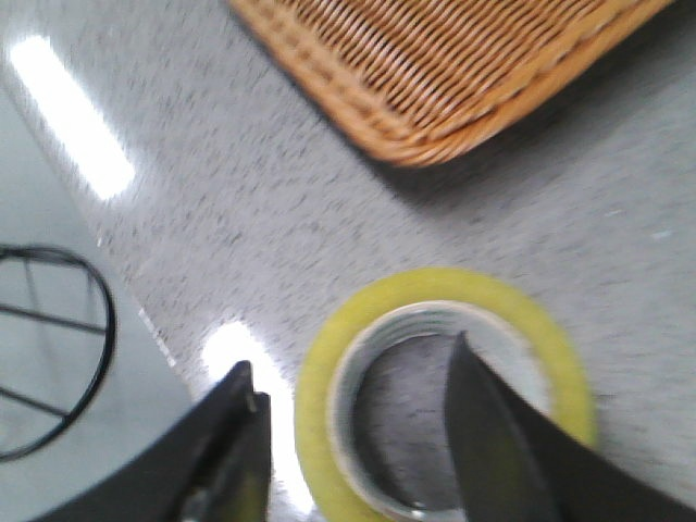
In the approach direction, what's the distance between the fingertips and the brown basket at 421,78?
About 21.8 cm along the axis.

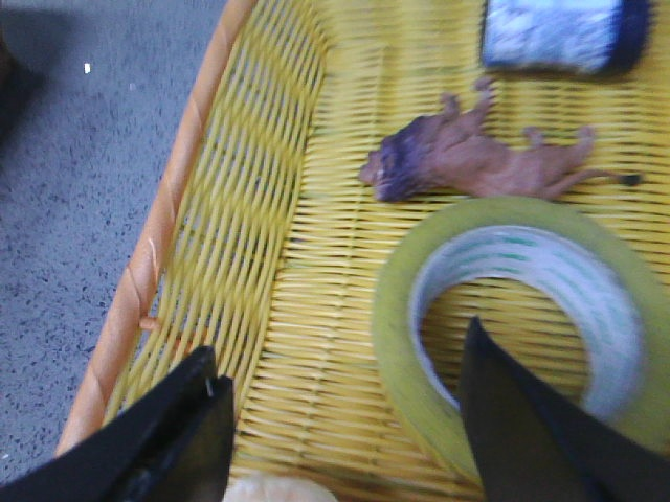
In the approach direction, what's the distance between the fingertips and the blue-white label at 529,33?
About 18.6 cm along the axis.

